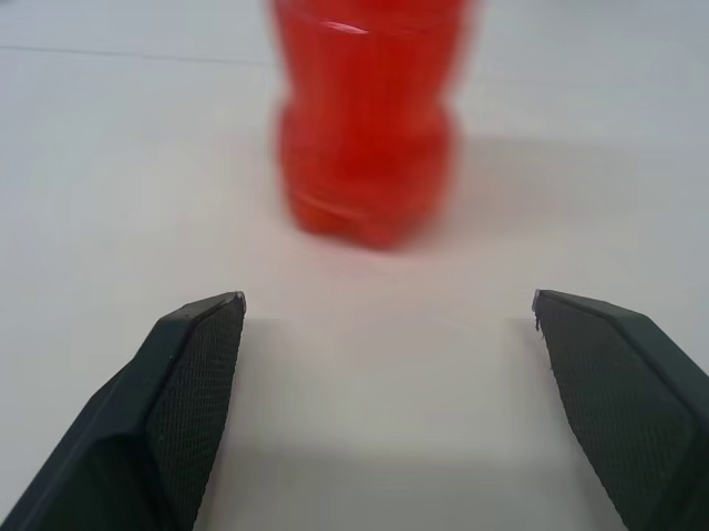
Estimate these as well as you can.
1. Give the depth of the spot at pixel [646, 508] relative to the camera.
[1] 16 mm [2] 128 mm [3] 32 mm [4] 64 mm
4
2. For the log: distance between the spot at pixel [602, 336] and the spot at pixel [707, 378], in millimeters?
16 mm.
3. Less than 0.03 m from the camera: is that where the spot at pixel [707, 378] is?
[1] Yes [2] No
2
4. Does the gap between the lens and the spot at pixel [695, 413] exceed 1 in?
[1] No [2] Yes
2
